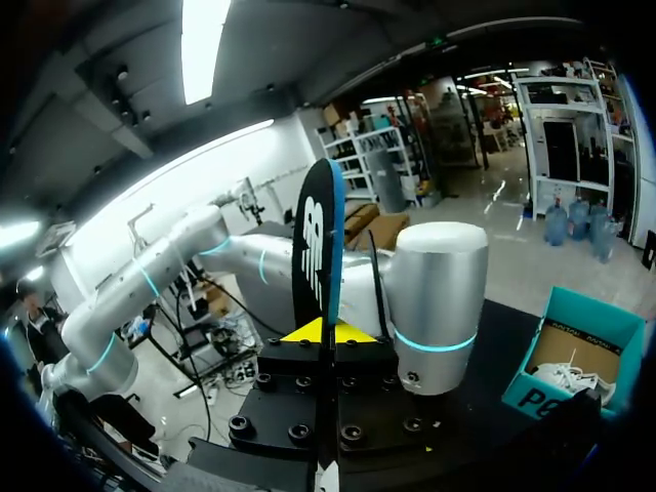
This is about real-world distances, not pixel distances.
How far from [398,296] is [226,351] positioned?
2.089 meters

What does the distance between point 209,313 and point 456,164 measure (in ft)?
20.020

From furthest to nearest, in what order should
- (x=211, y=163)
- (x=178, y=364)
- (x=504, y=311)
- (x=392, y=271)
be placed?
(x=211, y=163), (x=178, y=364), (x=504, y=311), (x=392, y=271)

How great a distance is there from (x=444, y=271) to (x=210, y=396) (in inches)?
83.03

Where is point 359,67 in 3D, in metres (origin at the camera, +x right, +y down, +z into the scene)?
(0.561, -3.325, 3.128)

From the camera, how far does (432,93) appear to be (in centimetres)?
409.1

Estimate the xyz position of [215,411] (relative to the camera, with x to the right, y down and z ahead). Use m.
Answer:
(-0.938, 1.399, 1.187)

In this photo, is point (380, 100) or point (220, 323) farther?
point (380, 100)

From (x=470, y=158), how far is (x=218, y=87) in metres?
5.942

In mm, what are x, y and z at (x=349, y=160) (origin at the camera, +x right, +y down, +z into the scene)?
(442, -1876, 4768)

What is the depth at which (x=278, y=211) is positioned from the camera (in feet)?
13.590

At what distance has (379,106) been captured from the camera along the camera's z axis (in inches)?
167.04

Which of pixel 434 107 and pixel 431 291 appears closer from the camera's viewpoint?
pixel 431 291

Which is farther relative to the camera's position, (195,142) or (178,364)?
(195,142)

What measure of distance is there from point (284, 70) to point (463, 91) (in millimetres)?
4155

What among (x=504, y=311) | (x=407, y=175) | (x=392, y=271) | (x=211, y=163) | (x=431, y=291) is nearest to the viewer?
(x=431, y=291)

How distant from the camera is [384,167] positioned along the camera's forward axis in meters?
3.355

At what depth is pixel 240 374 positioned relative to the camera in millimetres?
1505

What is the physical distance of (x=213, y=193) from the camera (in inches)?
164.48

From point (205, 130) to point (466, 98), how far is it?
239.88 inches

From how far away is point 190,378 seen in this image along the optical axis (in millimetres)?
1409

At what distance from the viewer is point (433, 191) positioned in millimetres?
3275

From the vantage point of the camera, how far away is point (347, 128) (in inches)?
156.84
